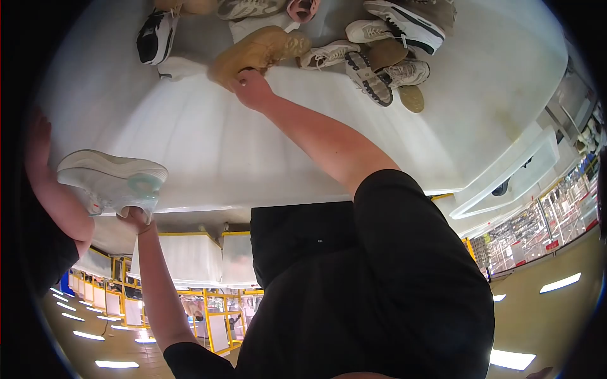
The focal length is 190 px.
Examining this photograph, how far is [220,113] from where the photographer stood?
444 mm

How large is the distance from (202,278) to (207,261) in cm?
22.8

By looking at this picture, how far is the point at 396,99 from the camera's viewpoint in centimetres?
73.7

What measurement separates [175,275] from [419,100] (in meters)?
2.999

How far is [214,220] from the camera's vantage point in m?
2.293

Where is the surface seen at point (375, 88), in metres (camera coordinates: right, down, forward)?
(0.210, -0.398, 0.613)

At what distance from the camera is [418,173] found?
0.547 m

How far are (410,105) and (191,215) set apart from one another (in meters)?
2.672

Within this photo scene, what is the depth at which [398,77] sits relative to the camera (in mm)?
622

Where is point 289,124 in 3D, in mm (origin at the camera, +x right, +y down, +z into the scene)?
(-55, -135, 344)

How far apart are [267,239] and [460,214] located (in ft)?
3.436

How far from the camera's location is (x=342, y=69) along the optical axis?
738 mm

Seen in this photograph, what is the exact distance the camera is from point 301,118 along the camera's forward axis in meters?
0.333

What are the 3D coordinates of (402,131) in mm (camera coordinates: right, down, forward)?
(298, -227, 613)

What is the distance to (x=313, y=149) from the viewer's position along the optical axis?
13.28 inches

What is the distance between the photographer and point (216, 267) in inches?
91.33

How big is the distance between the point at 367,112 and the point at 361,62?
0.713 feet
